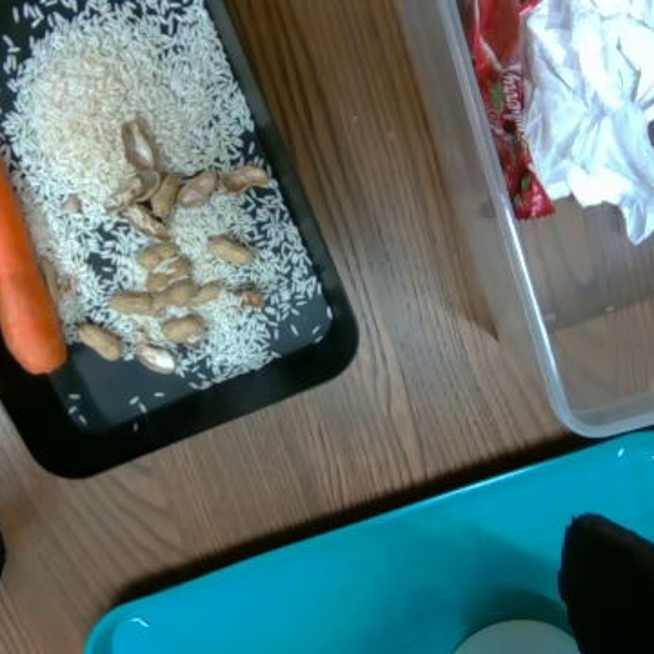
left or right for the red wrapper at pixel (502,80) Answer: The answer is right.
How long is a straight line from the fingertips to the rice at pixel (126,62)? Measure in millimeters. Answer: Approximately 274 mm.
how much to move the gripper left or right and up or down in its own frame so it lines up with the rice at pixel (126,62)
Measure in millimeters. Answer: In the gripper's frame, pointing the fingers straight at the rice at pixel (126,62) calls for a shift of 80 mm left and 63 mm up.
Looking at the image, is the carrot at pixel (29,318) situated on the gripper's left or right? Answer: I'd say left.
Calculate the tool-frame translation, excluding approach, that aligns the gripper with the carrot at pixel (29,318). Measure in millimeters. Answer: It's 133 mm left and 59 mm down in the gripper's frame.
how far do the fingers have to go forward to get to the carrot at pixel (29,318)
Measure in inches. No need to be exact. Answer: Roughly 8 in.
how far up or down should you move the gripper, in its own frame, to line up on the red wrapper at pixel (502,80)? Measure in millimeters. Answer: It's 56 mm up.
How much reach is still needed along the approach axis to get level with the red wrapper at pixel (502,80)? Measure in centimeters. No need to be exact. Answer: 22 cm in the pointing direction.
